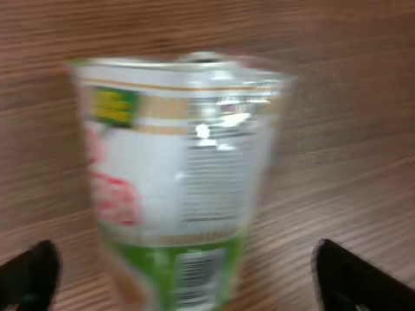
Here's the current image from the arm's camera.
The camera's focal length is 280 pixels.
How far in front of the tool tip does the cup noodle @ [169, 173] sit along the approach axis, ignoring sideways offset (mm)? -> Approx. 10 millimeters.
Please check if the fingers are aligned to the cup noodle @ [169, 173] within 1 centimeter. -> Nope.
